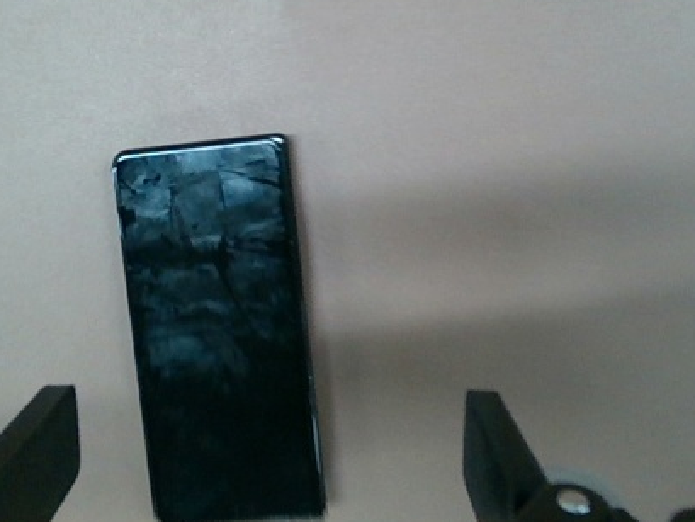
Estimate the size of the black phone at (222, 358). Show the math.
Actual size ≈ 16.0 cm
Opposite edges: (198, 142), (240, 519)
Apparent size = √((240 − 198)² + (519 − 142)²) = 379 px
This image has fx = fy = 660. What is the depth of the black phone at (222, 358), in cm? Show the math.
Depth = focal length × actual size ÷ apparent size = 660 × 16.0 ÷ 379 = 27.9 cm
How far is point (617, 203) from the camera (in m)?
0.264
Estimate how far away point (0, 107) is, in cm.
28.0
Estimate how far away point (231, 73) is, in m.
0.272
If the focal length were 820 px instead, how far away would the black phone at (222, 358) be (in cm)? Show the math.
Depth = focal length × actual size ÷ apparent size = 820 × 16.0 ÷ 379 = 34.6 cm
